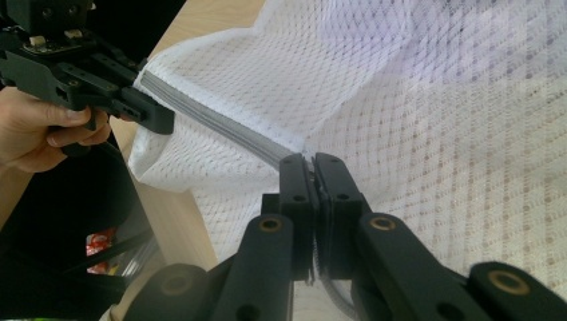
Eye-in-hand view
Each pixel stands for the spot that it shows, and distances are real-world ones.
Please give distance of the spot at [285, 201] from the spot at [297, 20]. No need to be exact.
That's roughly 20 cm.

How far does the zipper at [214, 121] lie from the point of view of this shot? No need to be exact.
Depth: 15 cm.

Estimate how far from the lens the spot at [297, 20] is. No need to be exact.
About 23 cm from the camera.

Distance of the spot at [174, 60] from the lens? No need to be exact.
That's 18 cm.

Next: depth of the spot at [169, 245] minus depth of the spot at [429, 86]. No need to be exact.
The spot at [169, 245] is 11 cm farther back.

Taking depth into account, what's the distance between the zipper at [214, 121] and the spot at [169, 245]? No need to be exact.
Just about 16 cm.

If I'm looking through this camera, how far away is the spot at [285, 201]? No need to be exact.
About 8 cm from the camera.

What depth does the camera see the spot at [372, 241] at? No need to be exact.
6 cm.

